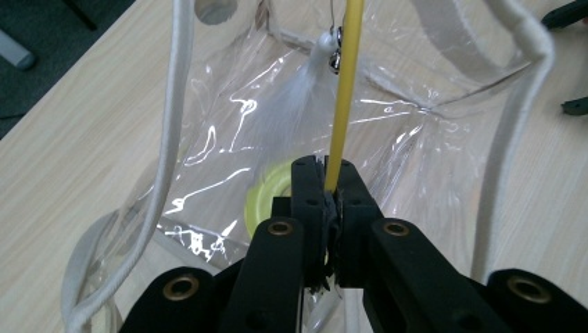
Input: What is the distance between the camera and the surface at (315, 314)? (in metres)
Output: About 0.253 metres from the camera.
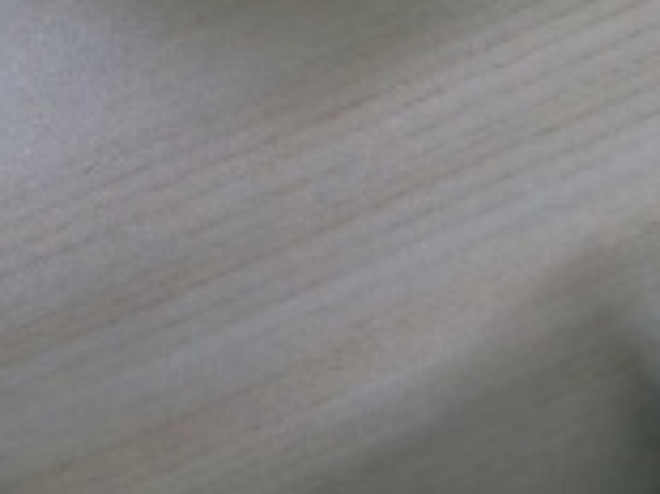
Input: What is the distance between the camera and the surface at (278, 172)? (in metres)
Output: About 0.103 metres from the camera.
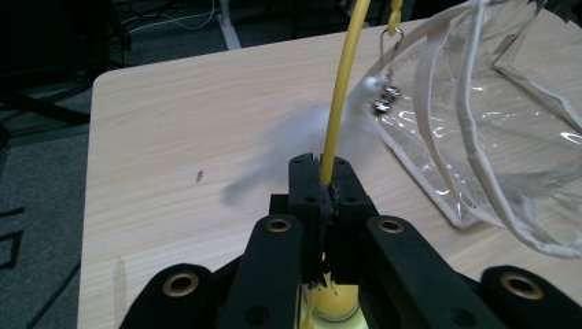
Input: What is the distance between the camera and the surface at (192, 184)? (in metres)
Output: About 0.305 metres from the camera.
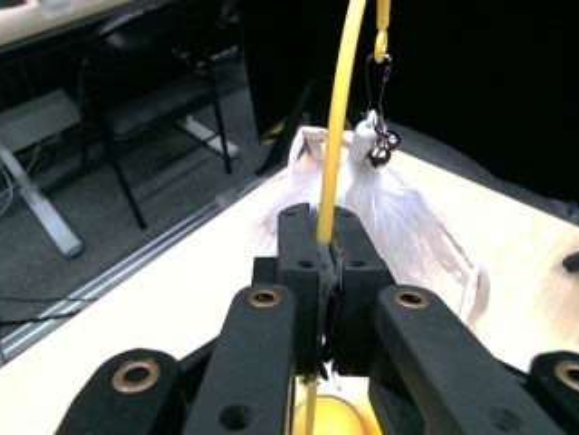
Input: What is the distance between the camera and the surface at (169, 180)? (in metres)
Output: About 1.661 metres from the camera.
